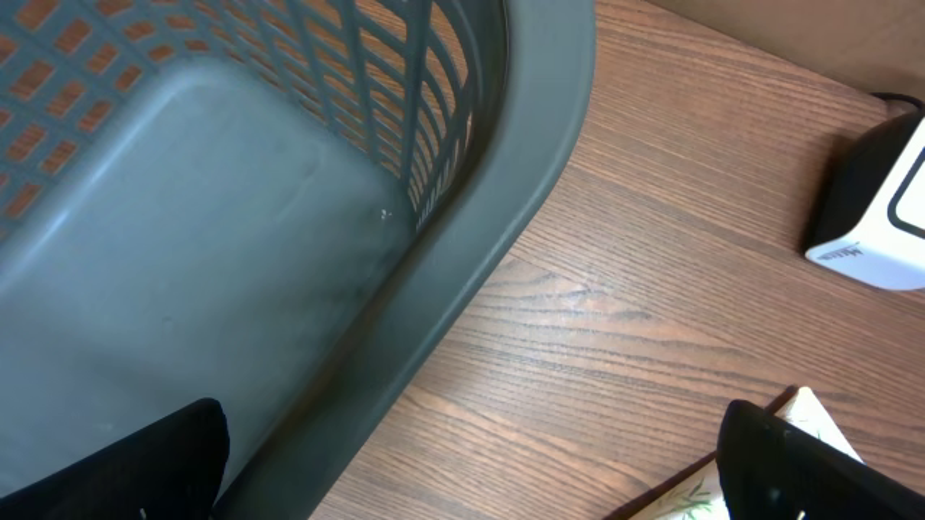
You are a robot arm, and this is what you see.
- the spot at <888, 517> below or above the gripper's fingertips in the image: below
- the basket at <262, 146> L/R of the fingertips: left
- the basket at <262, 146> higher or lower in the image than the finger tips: higher
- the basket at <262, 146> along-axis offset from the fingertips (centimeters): 29
